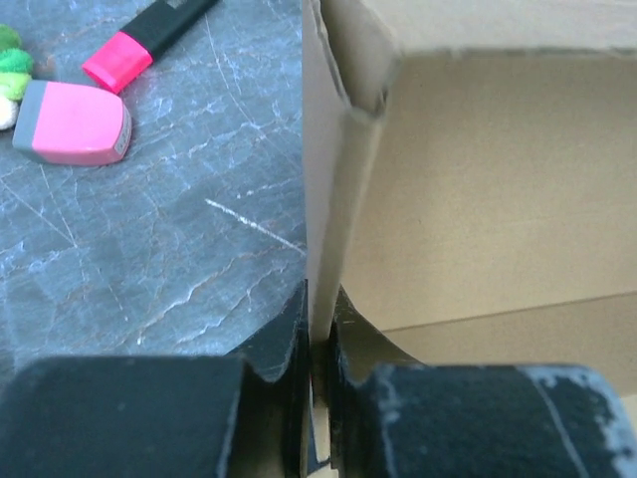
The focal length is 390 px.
<question>On which side, left or right, of the fingers is the pink eraser at (x=72, y=122)?</question>
<answer>Left.</answer>
<question>Quick check: fingertips to the pink highlighter at (x=143, y=39), along the approach axis, how far?</question>
<answer>6.5in.</answer>
<question>How far left or right should I steer the arm to line up with the pink highlighter at (x=143, y=39)?</question>
<answer>Left by 4.3in.</answer>
<question>Does the TCP fall short of the pink eraser at (x=72, y=122) after 7in along its heading? Write 1 for yes and 0 for no.</question>
<answer>0</answer>
